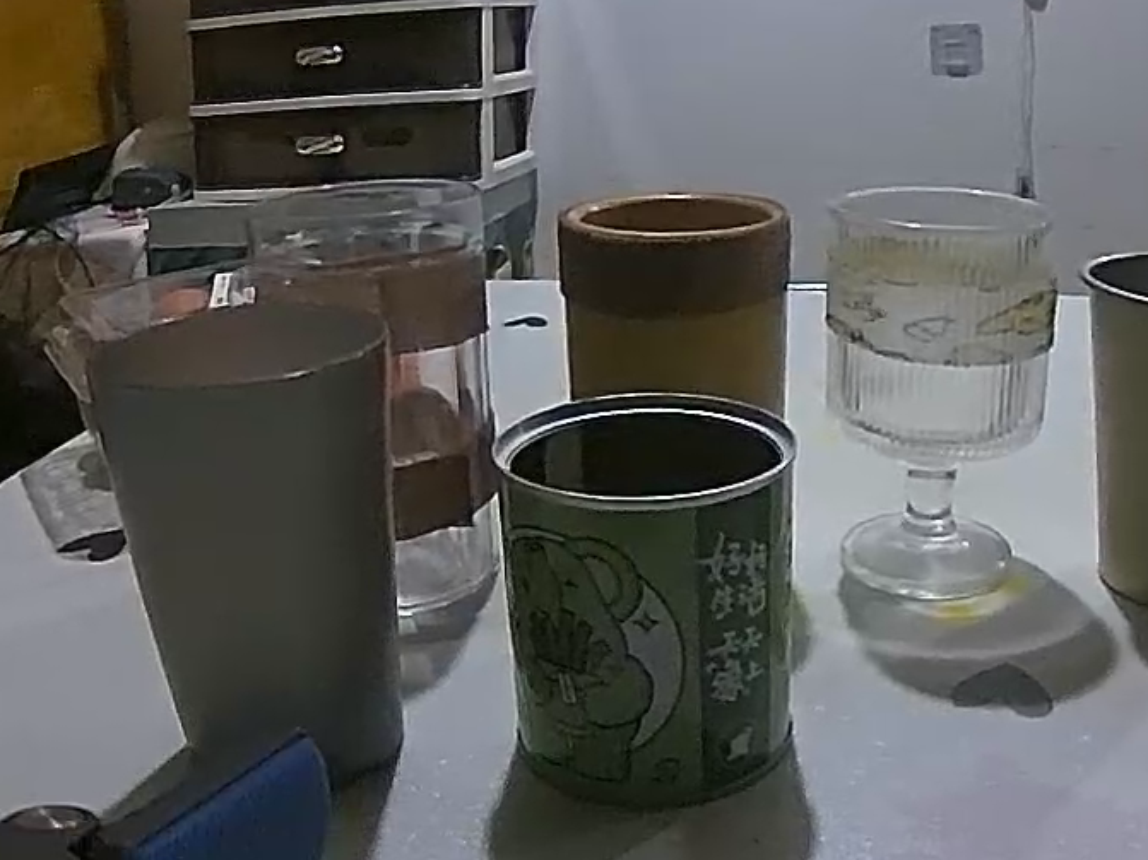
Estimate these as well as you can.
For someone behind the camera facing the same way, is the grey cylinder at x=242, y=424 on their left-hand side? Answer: yes
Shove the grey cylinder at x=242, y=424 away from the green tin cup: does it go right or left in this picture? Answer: left
